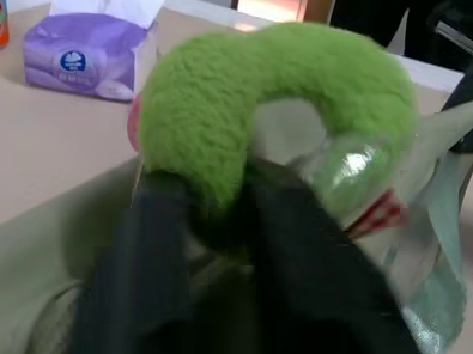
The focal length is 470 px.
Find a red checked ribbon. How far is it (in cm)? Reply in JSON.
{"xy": [387, 213], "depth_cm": 10.9}
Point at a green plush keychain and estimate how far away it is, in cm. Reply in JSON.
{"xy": [202, 93], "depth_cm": 8.7}
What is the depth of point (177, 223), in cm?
7.0
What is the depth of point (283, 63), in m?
0.093
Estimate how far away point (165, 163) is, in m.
0.087
